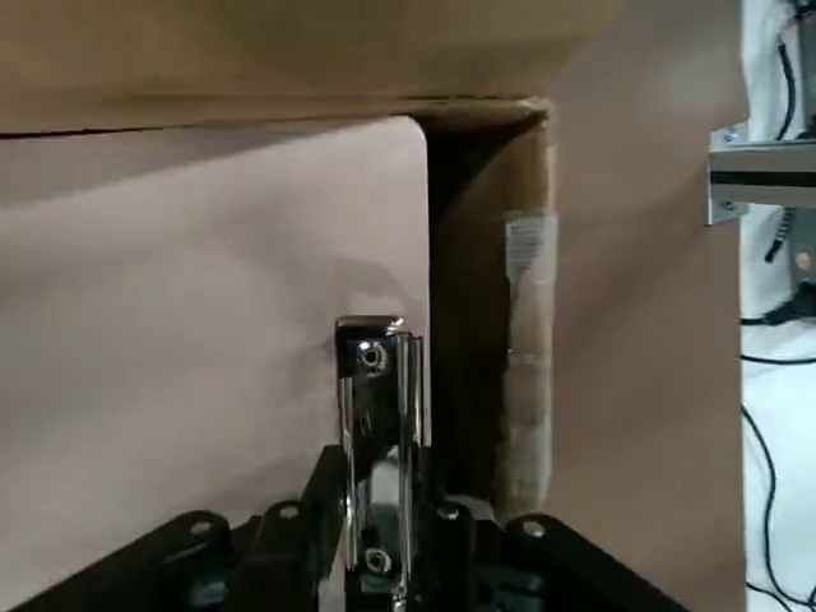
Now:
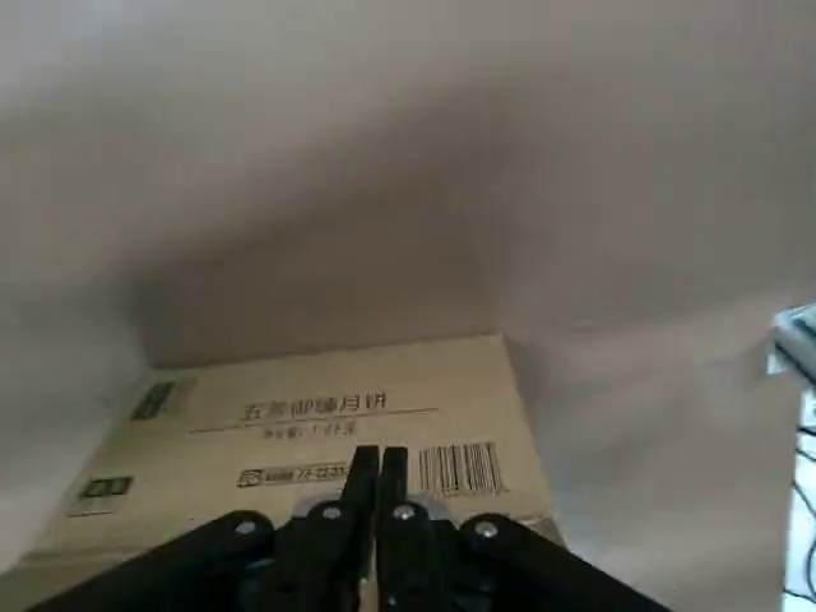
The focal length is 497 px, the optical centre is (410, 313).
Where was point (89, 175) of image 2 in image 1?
out of view
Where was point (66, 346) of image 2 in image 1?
out of view
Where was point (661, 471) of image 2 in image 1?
[608, 384]
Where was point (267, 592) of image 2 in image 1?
on the gripper
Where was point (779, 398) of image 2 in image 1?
[720, 269]
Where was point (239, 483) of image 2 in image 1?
out of view
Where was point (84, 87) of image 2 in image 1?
out of view
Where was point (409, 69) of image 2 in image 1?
out of view
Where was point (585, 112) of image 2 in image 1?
out of view
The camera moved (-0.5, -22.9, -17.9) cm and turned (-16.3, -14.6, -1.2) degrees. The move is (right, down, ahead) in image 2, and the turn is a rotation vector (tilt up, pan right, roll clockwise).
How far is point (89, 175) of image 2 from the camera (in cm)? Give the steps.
Match in image 1: out of view, so can't triangulate
Estimated depth ≈ 37.2 cm
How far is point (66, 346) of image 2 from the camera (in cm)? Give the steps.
Match in image 1: out of view, so can't triangulate
Estimated depth ≈ 45.0 cm
